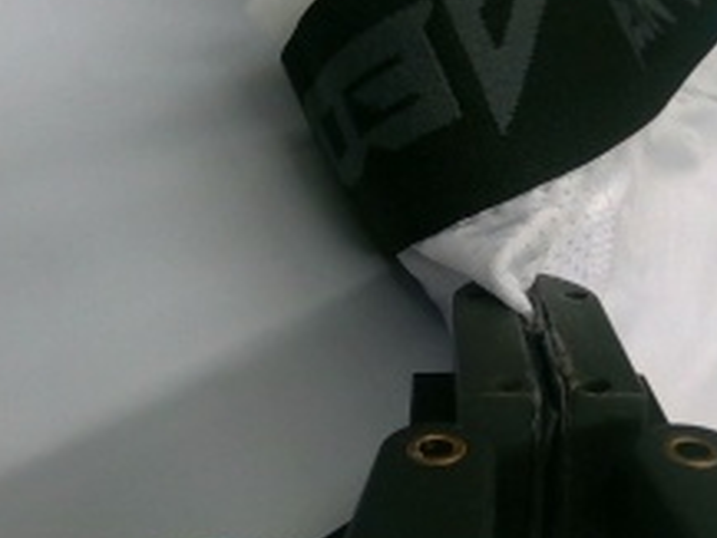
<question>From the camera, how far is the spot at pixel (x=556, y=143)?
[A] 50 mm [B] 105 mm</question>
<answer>[B] 105 mm</answer>
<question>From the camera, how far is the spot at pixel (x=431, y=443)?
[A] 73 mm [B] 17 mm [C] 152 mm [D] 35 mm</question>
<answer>[A] 73 mm</answer>
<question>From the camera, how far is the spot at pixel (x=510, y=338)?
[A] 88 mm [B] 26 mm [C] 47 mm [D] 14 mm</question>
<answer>[A] 88 mm</answer>
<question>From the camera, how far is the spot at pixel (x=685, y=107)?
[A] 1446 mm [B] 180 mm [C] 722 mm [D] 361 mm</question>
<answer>[B] 180 mm</answer>
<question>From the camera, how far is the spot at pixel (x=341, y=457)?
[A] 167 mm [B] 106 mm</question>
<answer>[B] 106 mm</answer>
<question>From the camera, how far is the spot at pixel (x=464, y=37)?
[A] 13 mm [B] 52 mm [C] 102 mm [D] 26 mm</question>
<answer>[C] 102 mm</answer>
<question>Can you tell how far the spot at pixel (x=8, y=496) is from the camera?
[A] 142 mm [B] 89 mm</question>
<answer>[B] 89 mm</answer>
